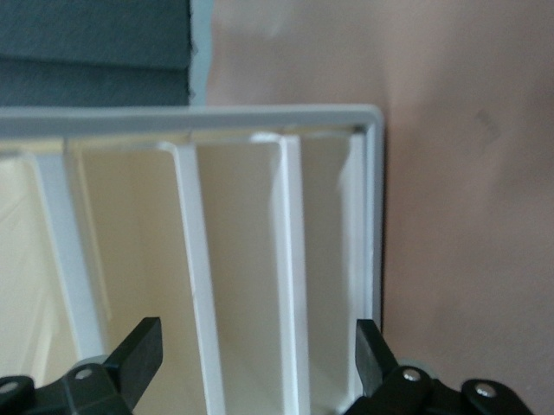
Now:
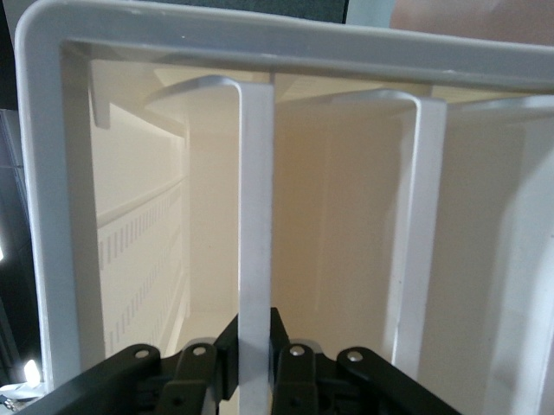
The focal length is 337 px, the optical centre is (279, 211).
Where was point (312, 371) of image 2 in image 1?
on the gripper
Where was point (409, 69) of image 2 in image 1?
[161, 130]
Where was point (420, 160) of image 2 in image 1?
[184, 185]
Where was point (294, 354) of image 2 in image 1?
on the gripper
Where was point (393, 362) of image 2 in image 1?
[197, 317]
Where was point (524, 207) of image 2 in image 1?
[274, 197]
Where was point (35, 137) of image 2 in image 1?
out of view
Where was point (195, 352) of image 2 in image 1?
on the gripper
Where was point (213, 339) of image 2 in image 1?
on the gripper
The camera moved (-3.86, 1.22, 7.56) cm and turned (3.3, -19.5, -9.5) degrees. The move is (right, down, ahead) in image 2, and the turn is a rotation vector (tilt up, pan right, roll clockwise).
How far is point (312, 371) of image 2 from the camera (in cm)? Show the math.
Same point in image 1: it moves with the camera, so can't triangulate
Depth ≈ 10.1 cm
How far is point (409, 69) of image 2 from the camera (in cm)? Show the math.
Same point in image 1: (161, 130)
Lens distortion: small
Without the rotation = (161, 130) rotated by (-3.3, 19.5, 9.5) degrees = (293, 146)
Disparity in x = 293 - 409 = -116 px
Pixels from centre = 293 - 279 = 14 px
Depth = (focal length · move right - pixels from centre · move ahead) / disparity = (337 · (-3.86) - 14 · 7.56) / (-116) = (-1300.82 - 105.84) / (-116) = -1406.66 / (-116) = 12.1 cm
